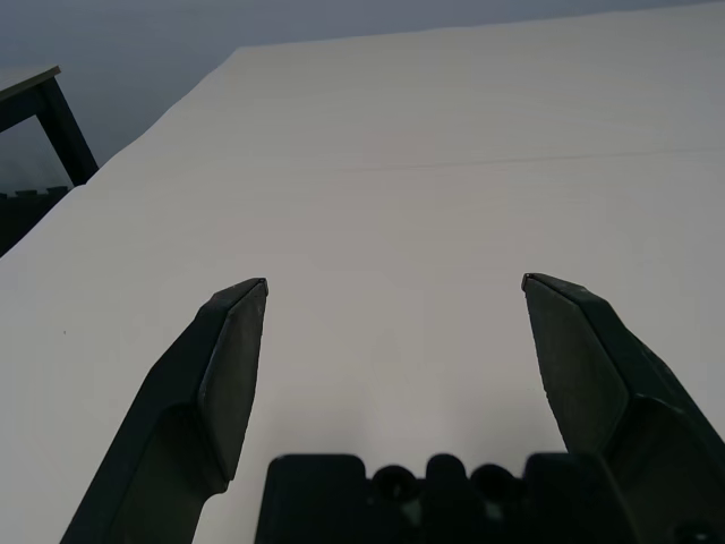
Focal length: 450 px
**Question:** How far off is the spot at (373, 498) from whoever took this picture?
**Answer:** 60 millimetres

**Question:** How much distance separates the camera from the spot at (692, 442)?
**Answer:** 68 millimetres

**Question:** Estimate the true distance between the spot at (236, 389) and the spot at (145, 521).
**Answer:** 34 millimetres

